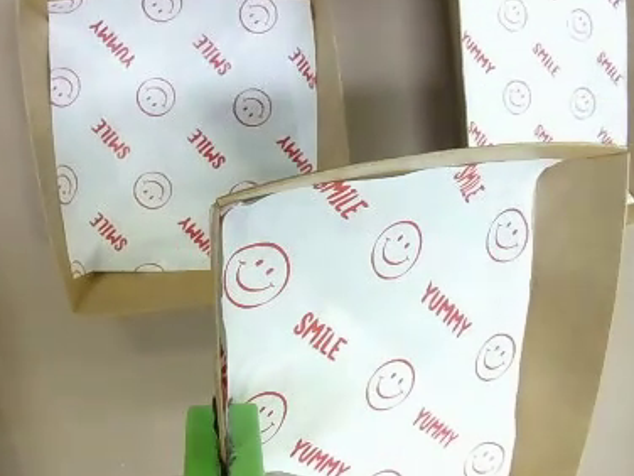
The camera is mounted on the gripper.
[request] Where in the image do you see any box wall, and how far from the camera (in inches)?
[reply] [580, 328], 7.2 inches
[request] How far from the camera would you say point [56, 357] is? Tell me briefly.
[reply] The z-distance from the camera to point [56, 357] is 11.3 inches.
